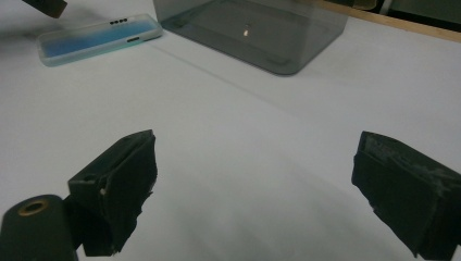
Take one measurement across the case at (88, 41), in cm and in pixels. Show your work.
True size ≈ 15.4 cm
Opposite edges: (39, 51), (161, 27)
Size in the image = √((161 - 39)² + (51 - 27)²) = 124 px
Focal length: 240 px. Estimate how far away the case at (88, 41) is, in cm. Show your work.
Distance = focal length × true size / size in the image = 240 × 15.4 / 124 = 29.8 cm
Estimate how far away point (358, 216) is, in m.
0.15
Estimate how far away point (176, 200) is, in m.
0.16
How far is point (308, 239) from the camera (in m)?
0.14
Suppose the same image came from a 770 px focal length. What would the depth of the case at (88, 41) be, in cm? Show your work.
Distance = focal length × true size / size in the image = 770 × 15.4 / 124 = 95.6 cm
